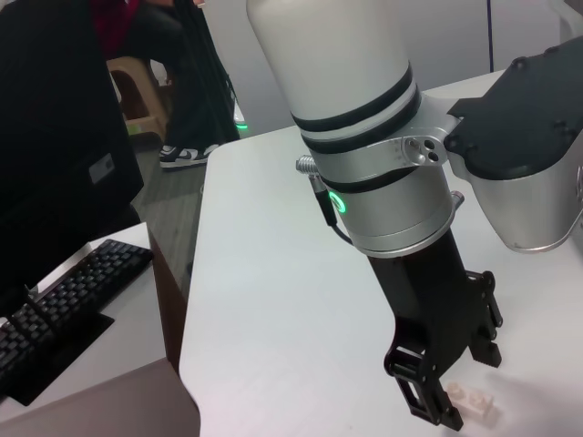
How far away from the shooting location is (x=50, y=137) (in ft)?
2.404

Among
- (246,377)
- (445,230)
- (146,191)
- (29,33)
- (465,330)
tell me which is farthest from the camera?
(146,191)

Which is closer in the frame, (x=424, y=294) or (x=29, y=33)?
(x=424, y=294)

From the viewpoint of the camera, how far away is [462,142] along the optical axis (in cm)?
21.5

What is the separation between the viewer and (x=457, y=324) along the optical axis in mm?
310

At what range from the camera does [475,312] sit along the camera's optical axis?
0.318m

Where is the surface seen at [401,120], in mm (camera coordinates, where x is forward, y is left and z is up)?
(225, -42, 41)

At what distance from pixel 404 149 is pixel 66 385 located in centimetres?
68.9

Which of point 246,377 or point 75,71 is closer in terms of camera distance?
point 246,377

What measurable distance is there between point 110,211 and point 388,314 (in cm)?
56.9

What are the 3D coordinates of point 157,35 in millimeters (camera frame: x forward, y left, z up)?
(2096, 526, 705)

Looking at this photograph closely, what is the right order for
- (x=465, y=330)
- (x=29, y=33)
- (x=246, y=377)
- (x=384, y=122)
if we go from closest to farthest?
(x=384, y=122)
(x=465, y=330)
(x=246, y=377)
(x=29, y=33)

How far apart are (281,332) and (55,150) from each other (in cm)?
46.0

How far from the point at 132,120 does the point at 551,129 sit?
2396 millimetres

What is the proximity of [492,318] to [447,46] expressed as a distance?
1.876 ft

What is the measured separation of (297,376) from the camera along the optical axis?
1.393 ft

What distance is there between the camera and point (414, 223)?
25.5cm

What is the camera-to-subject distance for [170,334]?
84.2 centimetres

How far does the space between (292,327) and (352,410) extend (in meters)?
0.096

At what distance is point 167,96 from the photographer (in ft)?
7.961

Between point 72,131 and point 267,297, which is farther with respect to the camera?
point 72,131

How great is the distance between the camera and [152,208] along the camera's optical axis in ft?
6.850

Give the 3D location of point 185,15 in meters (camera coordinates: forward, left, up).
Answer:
(1.073, 0.215, 0.399)
